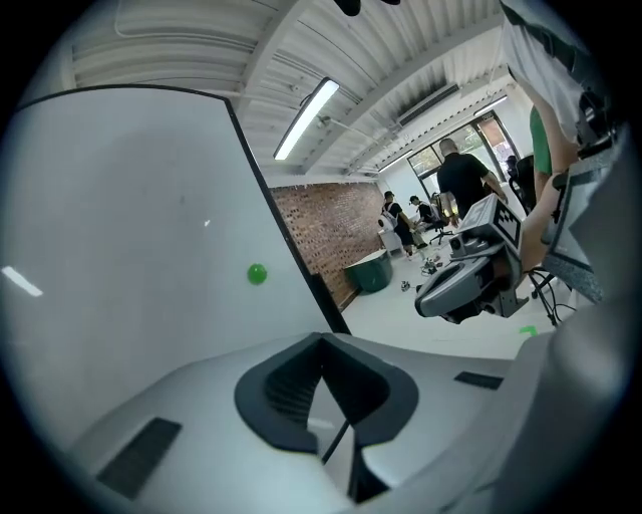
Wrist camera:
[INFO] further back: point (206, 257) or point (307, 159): point (307, 159)
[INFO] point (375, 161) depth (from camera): 16 feet
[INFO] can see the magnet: yes
